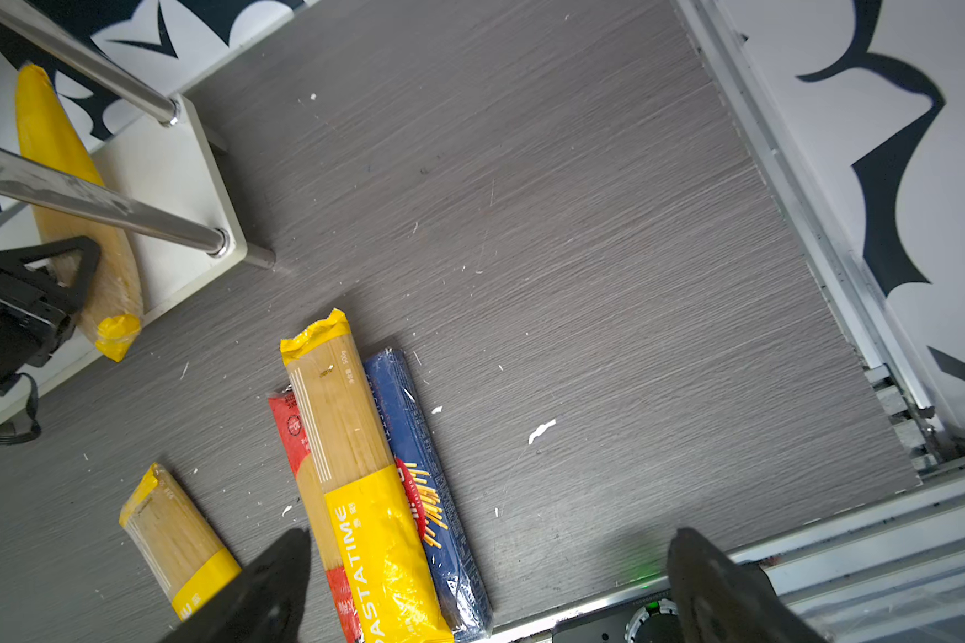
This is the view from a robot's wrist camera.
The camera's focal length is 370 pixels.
(1) Should the jaws be shifted right to match up with the yellow Pastatime pack at pixel (385, 566)? (Y/N)
Solution: N
(2) would 7.1 cm of forward travel leave the gripper short of the yellow Pastatime pack at pixel (385, 566)
(Y/N)
Solution: Y
(3) The yellow Pastatime pack at pixel (385, 566): how far above or below the gripper axis, as the wrist camera sees it? Answer in cm. Answer in a sentence.
Solution: The up/down move of the end effector in its own frame that lines it up with the yellow Pastatime pack at pixel (385, 566) is 24.3 cm down.
